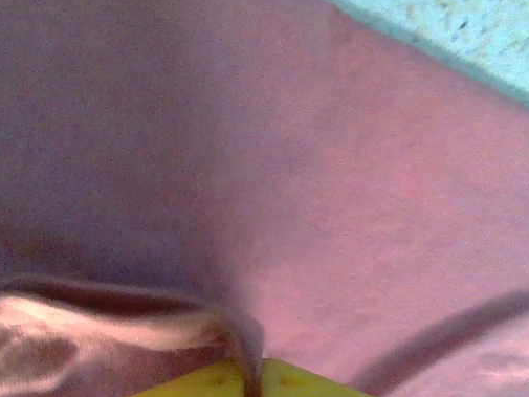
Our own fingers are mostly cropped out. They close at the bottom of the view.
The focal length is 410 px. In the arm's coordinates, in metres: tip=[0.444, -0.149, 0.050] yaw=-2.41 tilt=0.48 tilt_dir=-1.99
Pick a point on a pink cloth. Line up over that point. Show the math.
Pink cloth: pixel (237, 331)
Where the gripper would land: (218, 334)
Offset right in the image ≈ 0.007 m
Offset up in the image ≈ -0.001 m
Image right, in the arm's axes = (cos(yaw), sin(yaw)) = (cos(-2.41), sin(-2.41)) = (-0.744, -0.668)
Image up, in the arm's axes = (-sin(yaw), cos(yaw)) = (0.668, -0.744)
Move = offset right · image right + offset up · image up = 0.007 · (-0.744, -0.668) + (-0.001) · (0.668, -0.744) = (-0.006, -0.004) m
Goal = tip + move = (0.444, -0.149) + (-0.006, -0.004) = (0.438, -0.153) m
Length of the move = √((-0.006)² + (-0.004)²) = 0.007 m
Lined up before the move (within 0.02 m)? 0.007 < 0.02, so yes
